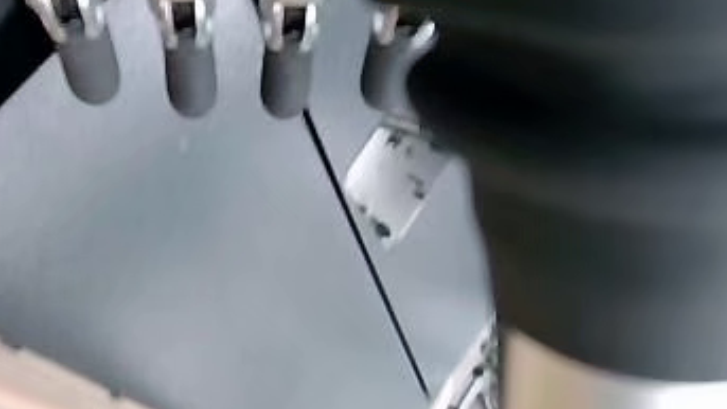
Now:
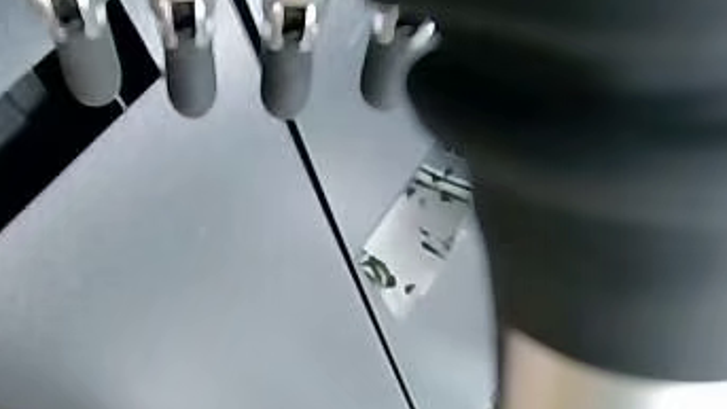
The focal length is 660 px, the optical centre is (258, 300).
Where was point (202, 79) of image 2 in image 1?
on the gripper
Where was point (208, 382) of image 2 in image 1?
[196, 304]
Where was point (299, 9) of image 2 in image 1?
on the gripper
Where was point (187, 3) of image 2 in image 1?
on the gripper
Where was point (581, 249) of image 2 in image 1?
on the gripper
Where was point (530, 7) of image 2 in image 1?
on the gripper
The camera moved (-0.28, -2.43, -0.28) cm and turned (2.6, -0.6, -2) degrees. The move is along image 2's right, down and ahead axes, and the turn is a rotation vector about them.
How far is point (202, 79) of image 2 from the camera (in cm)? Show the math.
In image 1: it moves with the camera, so can't triangulate
Depth by eye ≈ 16.6 cm
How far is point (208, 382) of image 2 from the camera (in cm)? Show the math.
In image 1: (196, 304)
Lens distortion: small
Corrected for the turn = (196, 304) rotated by (-2.6, 0.6, 2) degrees = (202, 332)
Disparity in y = 332 - 382 = -50 px
Pixels from centre = 332 - 300 = 32 px
Depth = (focal length × move down - pixels from centre × move ahead) / disparity = (660 × (-2.43) - 32 × (-0.28)) / (-50) = (-1603.8 - (-8.96)) / (-50) = -1594.84 / (-50) = 31.9 cm
